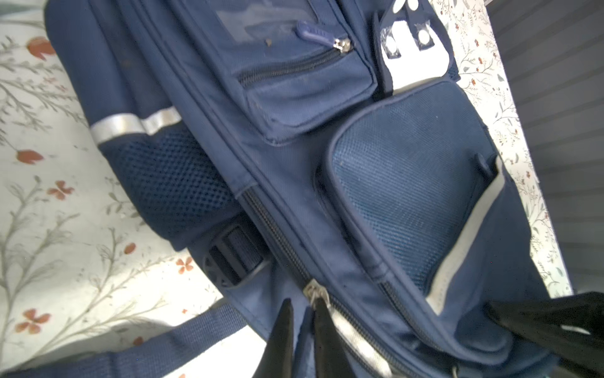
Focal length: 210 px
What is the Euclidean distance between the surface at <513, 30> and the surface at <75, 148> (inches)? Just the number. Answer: 33.8
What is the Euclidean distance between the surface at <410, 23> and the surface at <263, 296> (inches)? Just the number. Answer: 10.3
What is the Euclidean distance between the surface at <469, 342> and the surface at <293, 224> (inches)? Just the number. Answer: 4.1
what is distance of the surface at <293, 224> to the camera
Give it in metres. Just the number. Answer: 0.103
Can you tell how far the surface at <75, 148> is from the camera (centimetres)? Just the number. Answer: 14.9
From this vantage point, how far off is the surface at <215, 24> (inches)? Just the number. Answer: 4.4
